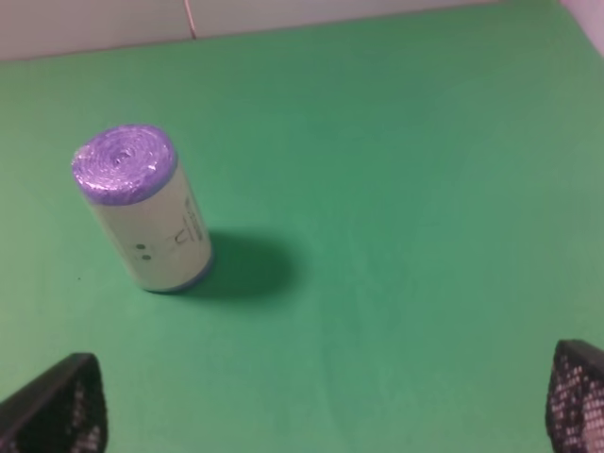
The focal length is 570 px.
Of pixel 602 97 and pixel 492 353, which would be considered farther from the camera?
pixel 602 97

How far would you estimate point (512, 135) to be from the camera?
518mm

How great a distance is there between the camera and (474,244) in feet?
1.448

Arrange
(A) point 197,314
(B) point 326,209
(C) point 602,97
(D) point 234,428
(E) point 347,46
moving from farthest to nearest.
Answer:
1. (E) point 347,46
2. (C) point 602,97
3. (B) point 326,209
4. (A) point 197,314
5. (D) point 234,428

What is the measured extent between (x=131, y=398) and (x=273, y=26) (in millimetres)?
452

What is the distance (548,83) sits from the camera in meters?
0.563

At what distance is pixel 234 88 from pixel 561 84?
0.325 meters

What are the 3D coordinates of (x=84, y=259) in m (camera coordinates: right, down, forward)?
(-0.172, 0.023, 0.458)

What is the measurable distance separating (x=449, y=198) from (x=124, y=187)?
0.868ft

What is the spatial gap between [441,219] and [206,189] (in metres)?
0.203

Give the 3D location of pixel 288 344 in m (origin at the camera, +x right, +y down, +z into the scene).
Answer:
(-0.008, 0.080, 0.395)

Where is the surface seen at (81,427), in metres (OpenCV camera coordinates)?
(-0.042, 0.038, 0.111)

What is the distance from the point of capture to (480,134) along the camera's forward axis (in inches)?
20.56

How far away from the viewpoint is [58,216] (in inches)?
19.31

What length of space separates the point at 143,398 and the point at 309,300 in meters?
0.131

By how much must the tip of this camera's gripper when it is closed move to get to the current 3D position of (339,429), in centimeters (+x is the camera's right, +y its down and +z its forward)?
(2.0, 9.3, 23.6)

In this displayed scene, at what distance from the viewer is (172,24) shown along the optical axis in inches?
25.19

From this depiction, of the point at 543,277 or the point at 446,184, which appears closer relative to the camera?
the point at 543,277

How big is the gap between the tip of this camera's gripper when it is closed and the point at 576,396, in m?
0.050

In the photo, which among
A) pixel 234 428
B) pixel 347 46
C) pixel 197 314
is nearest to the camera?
pixel 234 428

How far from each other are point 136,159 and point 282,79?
27.9 cm

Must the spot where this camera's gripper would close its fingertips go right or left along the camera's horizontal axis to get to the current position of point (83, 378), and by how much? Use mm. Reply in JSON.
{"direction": "left", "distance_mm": 47}

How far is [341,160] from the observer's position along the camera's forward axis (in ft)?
1.681

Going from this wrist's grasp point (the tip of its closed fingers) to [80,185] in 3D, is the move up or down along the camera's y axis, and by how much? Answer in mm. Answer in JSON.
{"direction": "up", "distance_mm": 58}

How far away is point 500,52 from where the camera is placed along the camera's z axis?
0.603 meters

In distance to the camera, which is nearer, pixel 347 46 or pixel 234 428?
pixel 234 428

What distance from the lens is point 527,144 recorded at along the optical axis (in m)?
0.509
